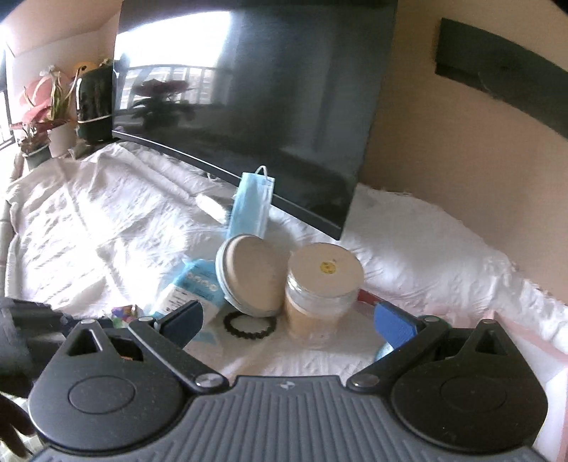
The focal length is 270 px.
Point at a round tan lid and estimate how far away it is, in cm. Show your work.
Location: (326, 270)
Edges: (288, 264), (364, 275)
Size in the image = √((364 − 288)² + (275 − 264)²) = 77 px
Actual size ≈ 7.4 cm
Depth = focal length × actual size ÷ size in the image = 270 × 7.4 ÷ 77 = 25.9 cm
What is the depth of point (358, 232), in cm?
36.6
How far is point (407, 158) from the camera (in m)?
0.348
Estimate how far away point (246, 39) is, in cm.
27.5
